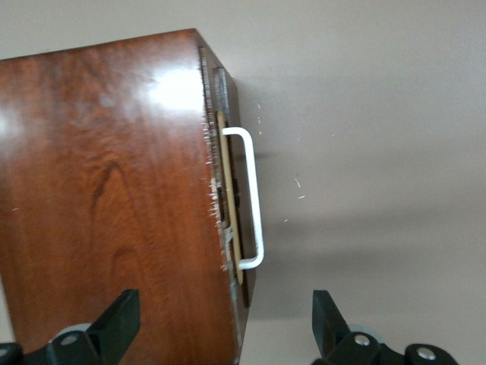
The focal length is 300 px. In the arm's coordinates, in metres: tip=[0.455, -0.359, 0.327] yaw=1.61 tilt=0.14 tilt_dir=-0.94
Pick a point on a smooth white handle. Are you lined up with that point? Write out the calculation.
Smooth white handle: pixel (247, 264)
Spot straight below the gripper: (254, 214)
Offset right in the picture ≈ -0.009 m
Offset up in the picture ≈ -0.061 m
Picture right, in the arm's axes = (cos(yaw), sin(yaw)) = (cos(1.61), sin(1.61)) = (-0.039, 0.999)
Picture up, in the arm's axes = (-sin(yaw), cos(yaw)) = (-0.999, -0.039)
Move = offset right × picture right + offset up × picture up = -0.009 × (-0.039, 0.999) + (-0.061) × (-0.999, -0.039) = (0.061, -0.007) m
Goal = tip + move = (0.455, -0.359) + (0.061, -0.007) = (0.516, -0.366) m
Distance to move = √(0.061² + (-0.007)²) = 0.061 m
Lined up (within 0.02 m)? 0.061 ≥ 0.02, so no
